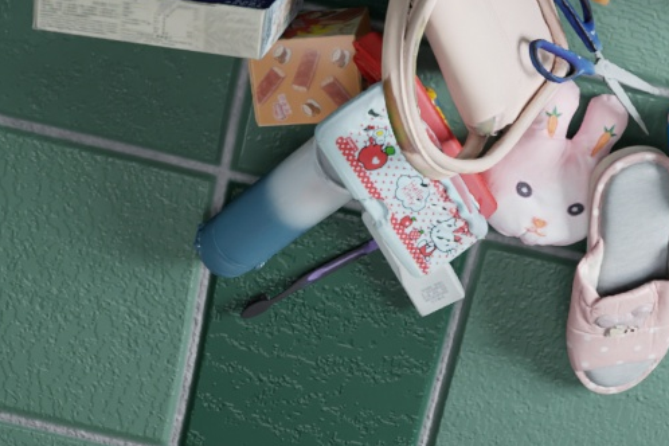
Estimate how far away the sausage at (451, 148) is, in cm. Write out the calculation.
Edge pixels: (420, 85), (492, 213)
Actual span across the line of sight ≈ 13.6 cm
Apparent span = √((492 - 420)² + (213 - 85)²) = 147 px
Focal length ≈ 1230 px
Distance = focal length · actual span / apparent span = 1230 · 13.6 / 147 = 113.8 cm
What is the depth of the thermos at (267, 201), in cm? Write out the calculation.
Edge pixels: (202, 262), (328, 171)
Actual span across the line of sight ≈ 13.8 cm
Apparent span = √((328 - 202)² + (262 - 171)²) = 155 px
Distance = focal length · actual span / apparent span = 1230 · 13.8 / 155 = 109.5 cm
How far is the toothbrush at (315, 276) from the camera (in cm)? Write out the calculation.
Edge pixels: (239, 315), (375, 240)
Actual span across the line of sight ≈ 14.8 cm
Apparent span = √((375 - 239)² + (315 - 240)²) = 155 px
Distance = focal length · actual span / apparent span = 1230 · 14.8 / 155 = 117.4 cm
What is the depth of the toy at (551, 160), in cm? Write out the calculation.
Edge pixels: (578, 86), (519, 241)
Actual span across the line of sight ≈ 15.0 cm
Apparent span = √((578 - 519)² + (241 - 86)²) = 166 px
Distance = focal length · actual span / apparent span = 1230 · 15.0 / 166 = 111.1 cm
